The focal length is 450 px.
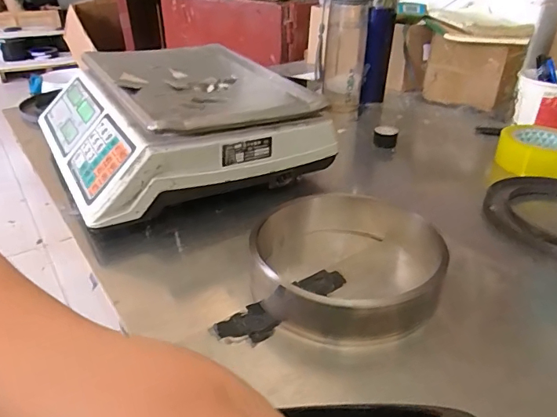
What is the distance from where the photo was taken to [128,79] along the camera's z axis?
1.838ft

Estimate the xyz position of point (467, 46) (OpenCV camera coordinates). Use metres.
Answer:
(0.355, -0.305, 0.838)

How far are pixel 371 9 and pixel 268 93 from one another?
0.363 metres

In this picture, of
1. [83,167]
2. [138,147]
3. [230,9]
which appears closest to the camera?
[138,147]

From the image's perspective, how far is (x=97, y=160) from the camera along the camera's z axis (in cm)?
50.4

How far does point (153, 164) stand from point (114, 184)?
46mm

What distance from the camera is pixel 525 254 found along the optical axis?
0.478 metres

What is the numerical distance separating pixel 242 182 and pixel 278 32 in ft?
2.559

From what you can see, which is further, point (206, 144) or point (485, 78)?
point (485, 78)

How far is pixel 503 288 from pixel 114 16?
2.163 meters

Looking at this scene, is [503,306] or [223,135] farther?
[223,135]

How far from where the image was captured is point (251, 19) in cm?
120.4

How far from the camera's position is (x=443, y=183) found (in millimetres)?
906

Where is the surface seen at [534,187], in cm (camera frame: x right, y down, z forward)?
(34.4, -2.8, 59.9)

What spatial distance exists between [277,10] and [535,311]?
99.4 cm

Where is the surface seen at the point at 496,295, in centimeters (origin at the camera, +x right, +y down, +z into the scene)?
(20.3, 8.1, 41.4)

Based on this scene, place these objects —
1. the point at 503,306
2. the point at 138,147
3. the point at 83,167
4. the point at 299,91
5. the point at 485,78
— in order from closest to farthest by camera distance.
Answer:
1. the point at 503,306
2. the point at 138,147
3. the point at 83,167
4. the point at 299,91
5. the point at 485,78

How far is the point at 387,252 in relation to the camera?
1.529ft

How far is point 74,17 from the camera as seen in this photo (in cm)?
208.0

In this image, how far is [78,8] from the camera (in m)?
2.023

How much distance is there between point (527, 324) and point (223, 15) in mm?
1139

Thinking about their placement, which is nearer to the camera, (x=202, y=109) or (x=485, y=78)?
(x=202, y=109)

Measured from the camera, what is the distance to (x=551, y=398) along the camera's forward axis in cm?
32.0
